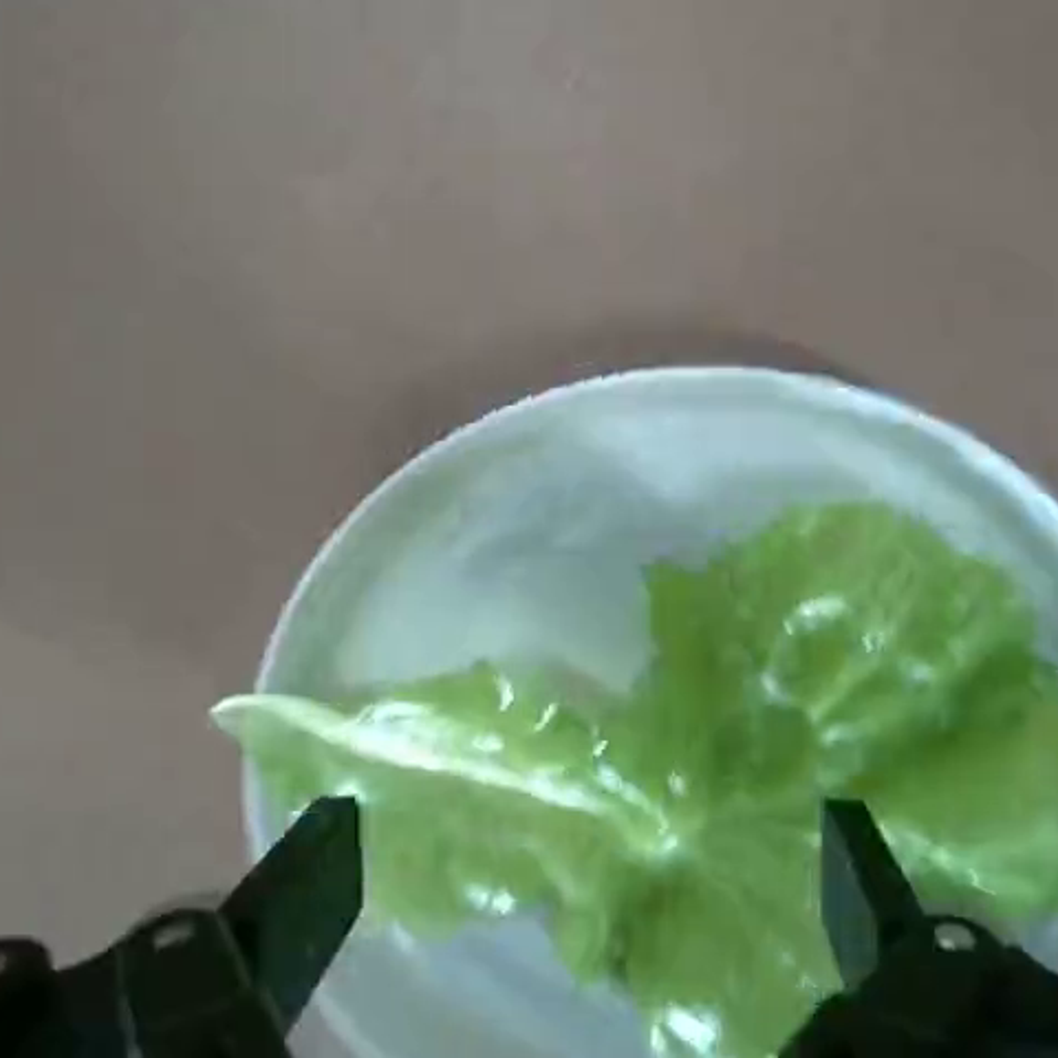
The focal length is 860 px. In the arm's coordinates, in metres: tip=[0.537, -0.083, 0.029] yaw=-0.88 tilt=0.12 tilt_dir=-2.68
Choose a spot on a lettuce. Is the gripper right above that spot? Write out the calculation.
Lettuce: at (814, 752)
Spot straight below the gripper: (603, 773)
Error right in the picture ≈ 0.042 m
Error up in the picture ≈ 0.005 m
Picture right, in the arm's axes = (cos(yaw), sin(yaw)) = (cos(-0.88), sin(-0.88)) = (0.637, -0.771)
Picture up, in the arm's axes = (-sin(yaw), cos(yaw)) = (0.771, 0.637)
Move = error right · picture right + error up · picture up = 0.042 · (0.637, -0.771) + 0.005 · (0.771, 0.637) = (0.031, -0.029) m
Target = tip + move = (0.537, -0.083) + (0.031, -0.029) = (0.568, -0.112) m
Distance to move = √(0.031² + (-0.029)²) = 0.042 m
Lined up (within 0.02 m)? 0.042 ≥ 0.02, so no
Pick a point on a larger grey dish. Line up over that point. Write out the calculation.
Larger grey dish: at (486, 519)
Spot straight below the gripper: (603, 773)
Error right in the picture ≈ -0.022 m
Error up in the picture ≈ 0.050 m
Picture right, in the arm's axes = (cos(yaw), sin(yaw)) = (cos(-0.88), sin(-0.88)) = (0.637, -0.771)
Picture up, in the arm's axes = (-sin(yaw), cos(yaw)) = (0.771, 0.637)
Move = error right · picture right + error up · picture up = -0.022 · (0.637, -0.771) + 0.050 · (0.771, 0.637) = (0.025, 0.049) m
Target = tip + move = (0.537, -0.083) + (0.025, 0.049) = (0.562, -0.034) m
Distance to move = √(0.025² + 0.049²) = 0.055 m
Lined up already (within 0.02 m)? 0.055 ≥ 0.02, so no
